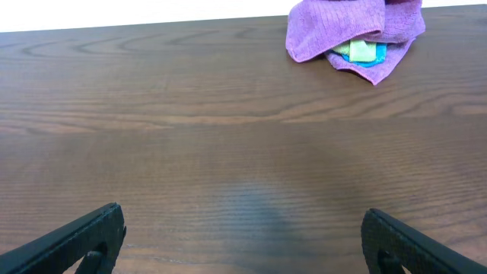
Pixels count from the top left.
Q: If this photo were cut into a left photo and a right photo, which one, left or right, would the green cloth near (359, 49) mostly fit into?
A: right
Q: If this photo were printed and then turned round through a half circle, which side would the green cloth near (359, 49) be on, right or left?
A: left
